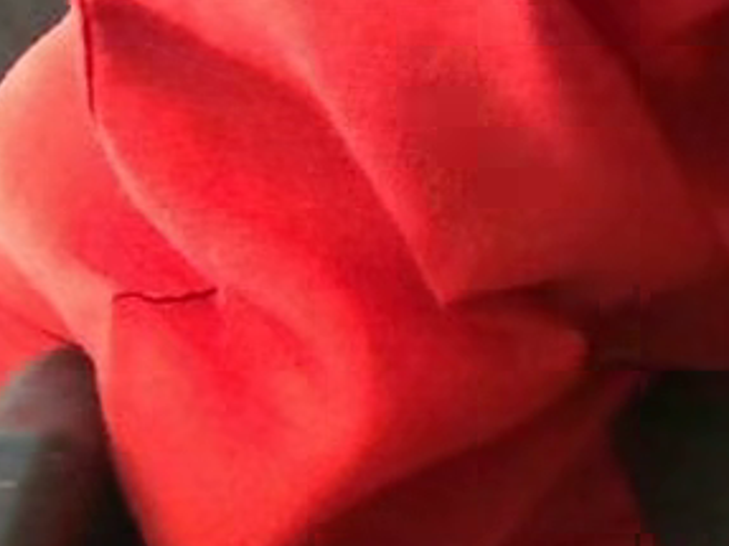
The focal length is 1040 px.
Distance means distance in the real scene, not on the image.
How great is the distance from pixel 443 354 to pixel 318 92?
0.019 metres

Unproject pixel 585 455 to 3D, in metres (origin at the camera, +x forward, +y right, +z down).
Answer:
(0.084, 0.018, 0.015)

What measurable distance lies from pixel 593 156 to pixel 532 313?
1.2cm

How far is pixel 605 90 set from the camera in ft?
0.207

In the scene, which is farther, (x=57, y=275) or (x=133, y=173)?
(x=57, y=275)

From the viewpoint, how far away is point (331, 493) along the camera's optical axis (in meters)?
0.067

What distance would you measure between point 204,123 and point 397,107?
1.6 cm

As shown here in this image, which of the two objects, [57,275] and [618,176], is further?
[57,275]

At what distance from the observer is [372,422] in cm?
6.5

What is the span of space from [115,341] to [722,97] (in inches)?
1.89

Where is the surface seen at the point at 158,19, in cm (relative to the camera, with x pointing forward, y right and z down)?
(7.3, -1.5, -1.8)

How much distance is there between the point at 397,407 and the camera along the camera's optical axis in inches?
2.58

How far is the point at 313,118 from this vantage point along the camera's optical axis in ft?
0.228

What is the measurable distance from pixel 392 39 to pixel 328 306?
17mm

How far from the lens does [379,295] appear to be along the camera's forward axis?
0.068m

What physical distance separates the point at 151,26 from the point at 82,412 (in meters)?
0.029

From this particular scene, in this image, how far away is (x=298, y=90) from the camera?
0.228 feet

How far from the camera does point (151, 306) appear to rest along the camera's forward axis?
82mm

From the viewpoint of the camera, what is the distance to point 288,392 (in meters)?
0.070

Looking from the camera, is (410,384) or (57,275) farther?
(57,275)

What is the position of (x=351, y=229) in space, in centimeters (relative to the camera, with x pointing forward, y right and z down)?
(6.9, -0.1, -0.3)
